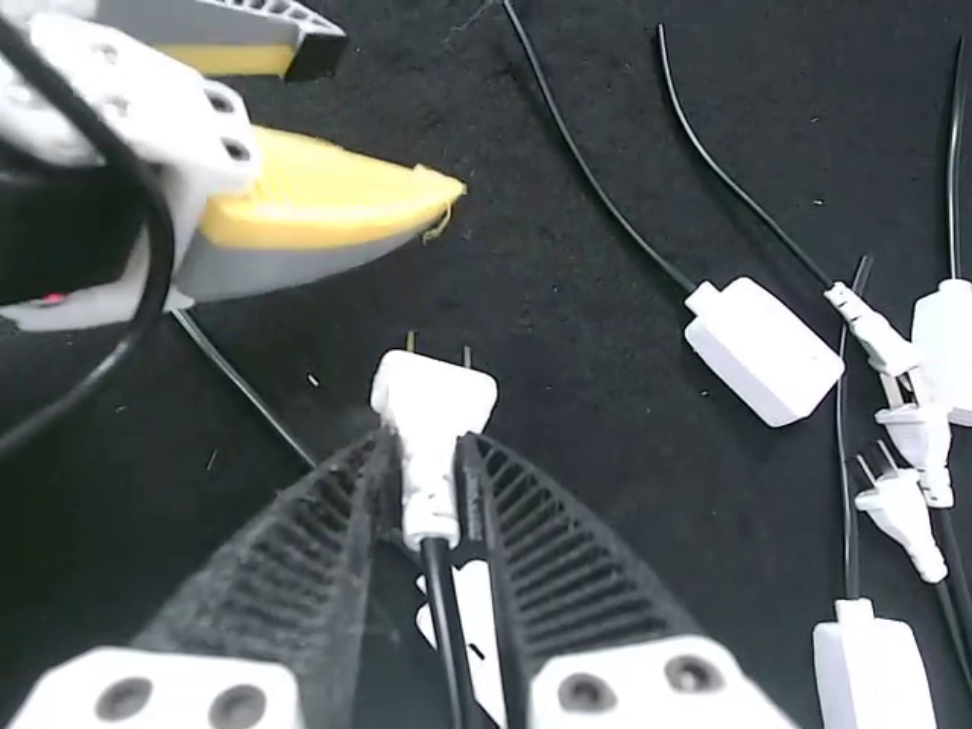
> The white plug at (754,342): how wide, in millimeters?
32mm
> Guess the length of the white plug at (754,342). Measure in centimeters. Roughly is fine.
6cm
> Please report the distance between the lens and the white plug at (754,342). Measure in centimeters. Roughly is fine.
24cm
